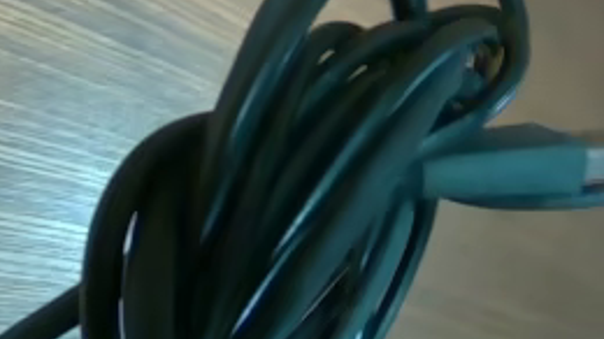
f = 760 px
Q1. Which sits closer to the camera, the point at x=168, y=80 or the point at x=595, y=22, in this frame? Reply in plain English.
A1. The point at x=168, y=80 is the nearer one.

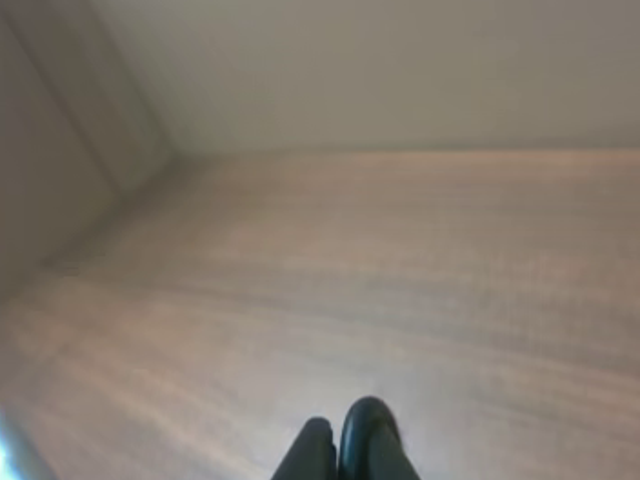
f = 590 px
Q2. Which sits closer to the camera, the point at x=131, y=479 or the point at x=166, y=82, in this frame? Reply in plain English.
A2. The point at x=131, y=479 is the nearer one.

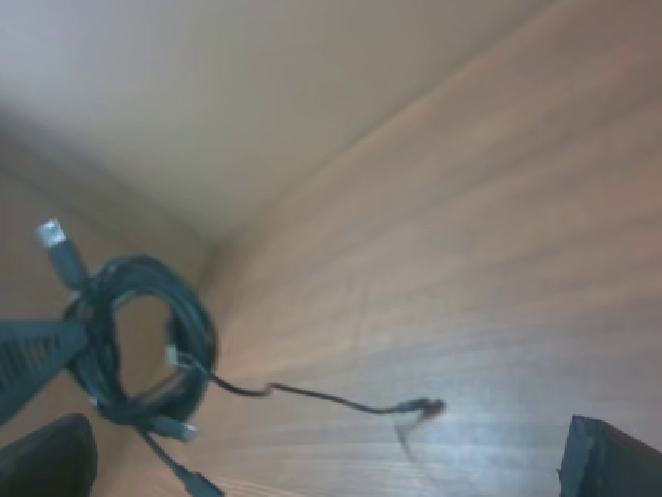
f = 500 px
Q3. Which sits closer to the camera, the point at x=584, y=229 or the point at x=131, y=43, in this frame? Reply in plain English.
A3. The point at x=584, y=229 is the nearer one.

